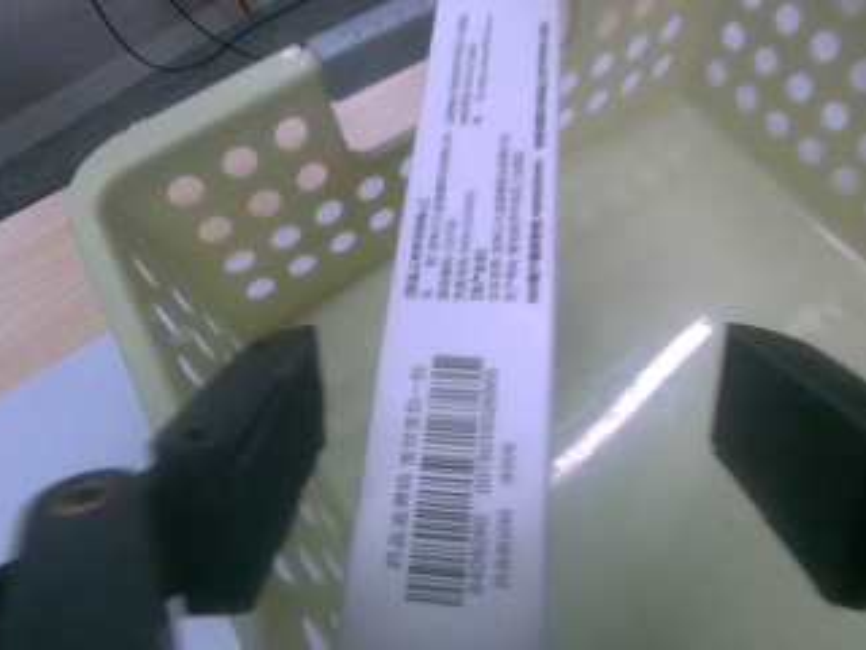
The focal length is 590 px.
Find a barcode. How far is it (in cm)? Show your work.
Position in the image: (437, 561)
Edge pixels: (435, 601), (457, 359)
Size in pixels = √((457 - 435)² + (601 - 359)²) = 243 px
Actual size ≈ 3.5 cm
Depth = focal length · actual size / size in pixels = 590 · 3.5 / 243 = 8.5 cm
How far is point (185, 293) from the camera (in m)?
0.157
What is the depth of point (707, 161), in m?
0.221
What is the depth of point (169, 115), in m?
0.138
